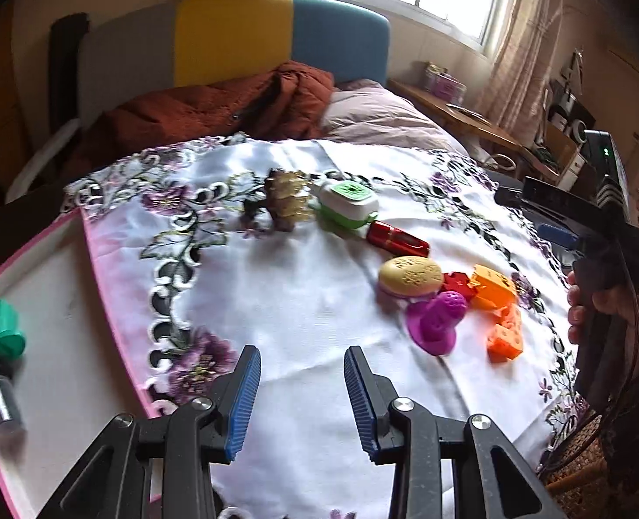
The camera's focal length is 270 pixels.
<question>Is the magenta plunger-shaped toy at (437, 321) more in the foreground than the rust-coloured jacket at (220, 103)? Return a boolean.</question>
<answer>True</answer>
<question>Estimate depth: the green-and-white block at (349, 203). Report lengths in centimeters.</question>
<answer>Approximately 25.9 centimeters.</answer>
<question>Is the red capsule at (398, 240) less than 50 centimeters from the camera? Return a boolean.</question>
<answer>True</answer>
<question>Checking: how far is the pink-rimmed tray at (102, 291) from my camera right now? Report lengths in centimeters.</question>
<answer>15.5 centimeters.</answer>
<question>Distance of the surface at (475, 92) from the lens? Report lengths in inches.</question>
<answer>Roughly 46.3 inches.</answer>
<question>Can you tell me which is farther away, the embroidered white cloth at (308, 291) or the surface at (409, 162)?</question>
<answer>That would be the surface at (409, 162).</answer>
